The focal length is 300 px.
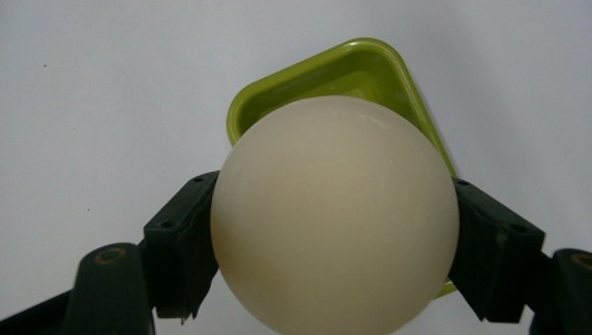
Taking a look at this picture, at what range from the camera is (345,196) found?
6.8cm

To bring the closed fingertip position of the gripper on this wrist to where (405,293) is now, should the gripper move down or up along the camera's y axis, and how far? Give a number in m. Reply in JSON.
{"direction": "down", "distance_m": 0.023}

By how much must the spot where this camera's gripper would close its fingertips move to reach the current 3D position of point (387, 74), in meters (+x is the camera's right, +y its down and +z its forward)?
(0.037, -0.053, 0.039)

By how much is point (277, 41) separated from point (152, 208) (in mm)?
127

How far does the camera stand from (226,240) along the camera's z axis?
0.075 m

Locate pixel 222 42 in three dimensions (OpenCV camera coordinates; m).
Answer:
(-0.045, -0.077, 0.186)

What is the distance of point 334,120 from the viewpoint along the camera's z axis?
0.236 ft

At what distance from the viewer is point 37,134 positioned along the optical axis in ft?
0.632

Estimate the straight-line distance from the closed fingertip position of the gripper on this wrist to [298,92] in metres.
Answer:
0.069

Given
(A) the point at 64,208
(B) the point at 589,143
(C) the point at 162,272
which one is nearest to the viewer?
(C) the point at 162,272

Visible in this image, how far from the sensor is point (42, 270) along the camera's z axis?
0.617 ft

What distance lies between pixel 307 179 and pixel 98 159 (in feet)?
0.569

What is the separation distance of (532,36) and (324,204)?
186 millimetres

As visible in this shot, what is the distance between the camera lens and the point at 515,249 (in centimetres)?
6.3

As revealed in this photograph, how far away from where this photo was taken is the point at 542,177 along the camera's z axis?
0.555ft

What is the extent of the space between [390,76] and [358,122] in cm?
9.0

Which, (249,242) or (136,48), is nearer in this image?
(249,242)

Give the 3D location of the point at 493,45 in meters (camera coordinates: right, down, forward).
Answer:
(0.115, -0.071, 0.174)

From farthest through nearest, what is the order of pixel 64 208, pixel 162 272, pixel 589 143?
1. pixel 64 208
2. pixel 589 143
3. pixel 162 272

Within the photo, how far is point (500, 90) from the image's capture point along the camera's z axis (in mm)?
173

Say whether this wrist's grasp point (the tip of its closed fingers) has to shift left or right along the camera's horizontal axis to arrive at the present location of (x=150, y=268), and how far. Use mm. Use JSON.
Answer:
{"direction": "left", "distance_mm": 40}

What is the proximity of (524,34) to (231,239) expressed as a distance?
0.660 ft

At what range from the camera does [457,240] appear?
0.260 ft

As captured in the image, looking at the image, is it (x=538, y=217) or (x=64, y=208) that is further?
(x=64, y=208)

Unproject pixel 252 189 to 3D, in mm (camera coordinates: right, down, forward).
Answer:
(-10, 5, 72)

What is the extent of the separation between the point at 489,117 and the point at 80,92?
0.249m

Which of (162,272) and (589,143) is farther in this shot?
(589,143)
